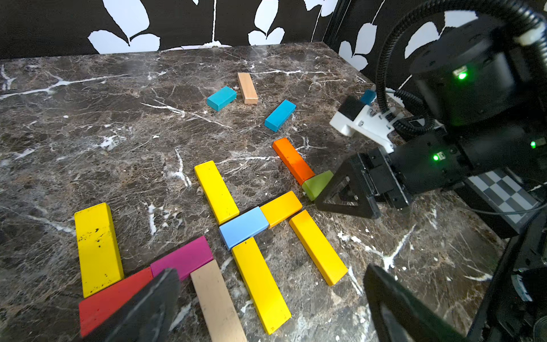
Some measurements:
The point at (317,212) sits 304 mm from the camera.
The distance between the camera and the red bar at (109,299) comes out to 182 mm.
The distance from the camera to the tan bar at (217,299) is 201 mm.
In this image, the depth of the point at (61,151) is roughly 268 mm.
